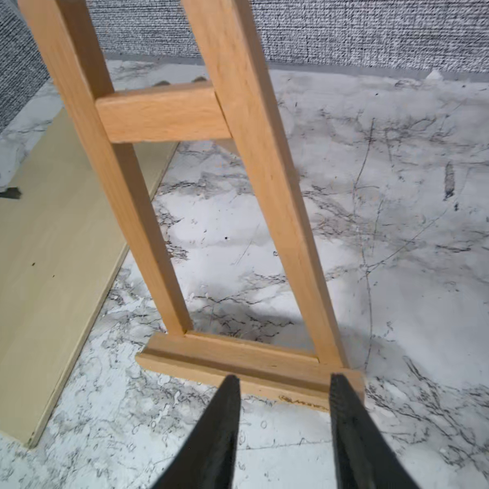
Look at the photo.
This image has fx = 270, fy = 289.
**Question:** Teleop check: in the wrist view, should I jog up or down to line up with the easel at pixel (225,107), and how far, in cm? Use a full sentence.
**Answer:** In the tool frame, the up-or-down offset from the tool line to the easel is 8.2 cm up.

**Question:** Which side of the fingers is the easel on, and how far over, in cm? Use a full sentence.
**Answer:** The side offset from the fingertips to the easel works out to 2.5 cm left.

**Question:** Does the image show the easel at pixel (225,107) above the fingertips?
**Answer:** Yes.

